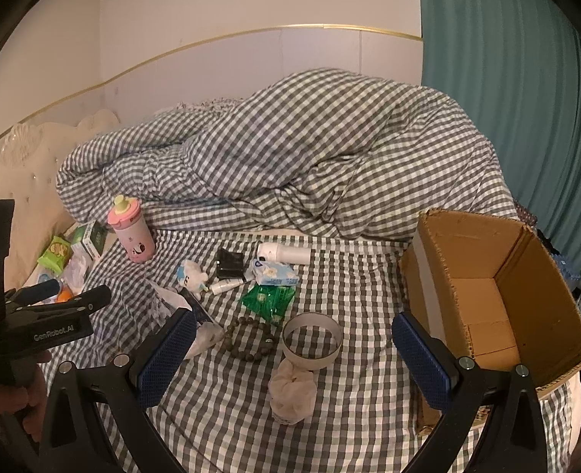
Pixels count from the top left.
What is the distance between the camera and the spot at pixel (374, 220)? Depth: 42.5 cm.
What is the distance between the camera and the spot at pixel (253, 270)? Depth: 37.8 cm.
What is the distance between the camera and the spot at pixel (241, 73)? Depth: 102.7 cm.
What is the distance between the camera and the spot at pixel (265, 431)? Depth: 21.5 cm.
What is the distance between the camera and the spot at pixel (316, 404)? Depth: 24.6 cm.
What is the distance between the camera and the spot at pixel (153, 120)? Depth: 50.9 cm.
